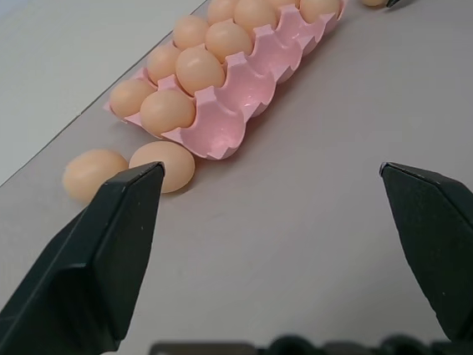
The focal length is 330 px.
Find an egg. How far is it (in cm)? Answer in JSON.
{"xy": [179, 161], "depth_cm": 23.5}
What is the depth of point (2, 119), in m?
0.372
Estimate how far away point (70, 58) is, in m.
0.427
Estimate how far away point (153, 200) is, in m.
0.091
